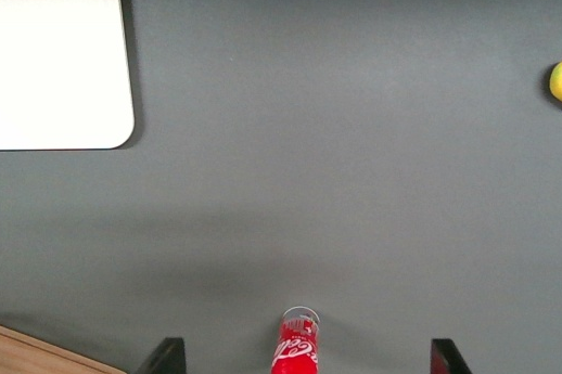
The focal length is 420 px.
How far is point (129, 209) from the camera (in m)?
0.54
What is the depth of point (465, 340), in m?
0.59
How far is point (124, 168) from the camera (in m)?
0.53
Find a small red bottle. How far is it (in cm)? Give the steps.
Location: (294, 365)
Opposite edges: (271, 370), (316, 371)
Size in the image = √((316 - 271)² + (371 - 370)²) = 45 px
Real size ≈ 4.9 cm
Depth = focal length · real size / size in the image = 420 · 4.9 / 45 = 45.7 cm
